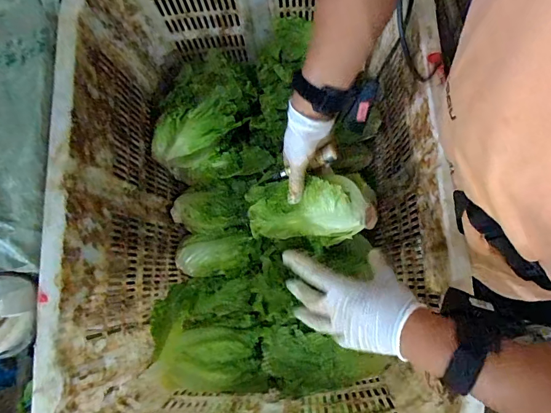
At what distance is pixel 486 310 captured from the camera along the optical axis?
0.344m

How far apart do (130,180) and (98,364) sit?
0.265 metres

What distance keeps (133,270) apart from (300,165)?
0.318 meters

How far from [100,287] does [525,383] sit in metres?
0.483

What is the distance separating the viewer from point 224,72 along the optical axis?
25.39 inches

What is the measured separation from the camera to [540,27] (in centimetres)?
17.0

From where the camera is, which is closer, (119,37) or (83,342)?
(83,342)

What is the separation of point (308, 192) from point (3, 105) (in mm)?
393

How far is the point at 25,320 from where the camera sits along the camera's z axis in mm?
437

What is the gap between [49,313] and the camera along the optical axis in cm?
42.7

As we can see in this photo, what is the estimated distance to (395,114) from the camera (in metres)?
0.596

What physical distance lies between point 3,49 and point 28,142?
0.474ft

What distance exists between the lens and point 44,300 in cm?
43.5

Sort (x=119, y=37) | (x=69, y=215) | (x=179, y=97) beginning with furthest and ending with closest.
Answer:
(x=179, y=97) → (x=119, y=37) → (x=69, y=215)

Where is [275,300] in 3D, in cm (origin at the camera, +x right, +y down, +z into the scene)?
(0.1, 14.5, 58.0)

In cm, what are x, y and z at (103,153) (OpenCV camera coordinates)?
(-23.0, -7.2, 52.8)

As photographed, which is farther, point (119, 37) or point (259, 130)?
point (259, 130)

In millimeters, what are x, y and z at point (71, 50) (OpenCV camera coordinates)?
(-243, -187, 473)

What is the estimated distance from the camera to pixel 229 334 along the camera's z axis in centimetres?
62.3

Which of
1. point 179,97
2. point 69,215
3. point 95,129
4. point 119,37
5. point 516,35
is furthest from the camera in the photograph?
point 179,97

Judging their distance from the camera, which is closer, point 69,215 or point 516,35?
point 516,35

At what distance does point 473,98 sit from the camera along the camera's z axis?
0.726 ft

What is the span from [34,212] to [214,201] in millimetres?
299
